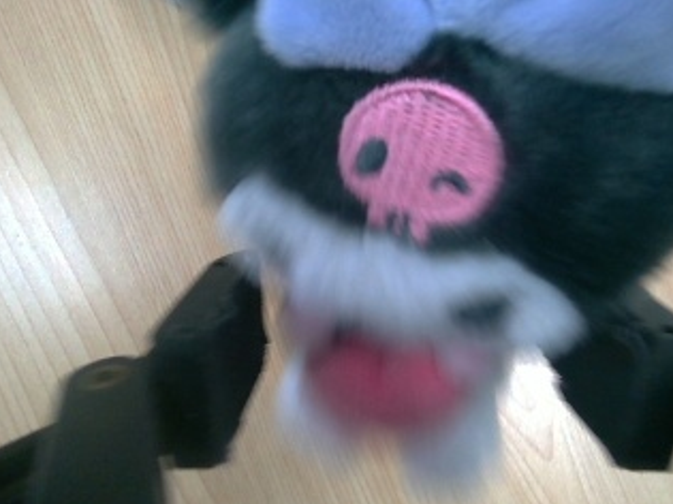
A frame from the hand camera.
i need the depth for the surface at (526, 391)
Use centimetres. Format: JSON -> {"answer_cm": 21.1}
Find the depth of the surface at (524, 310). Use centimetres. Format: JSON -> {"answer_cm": 6.9}
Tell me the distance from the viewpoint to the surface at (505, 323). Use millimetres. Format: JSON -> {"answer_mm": 69}
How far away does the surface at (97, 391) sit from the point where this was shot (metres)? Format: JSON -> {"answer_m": 0.064}
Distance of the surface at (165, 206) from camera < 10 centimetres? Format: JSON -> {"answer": false}
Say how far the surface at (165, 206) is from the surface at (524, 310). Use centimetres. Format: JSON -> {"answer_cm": 18.4}
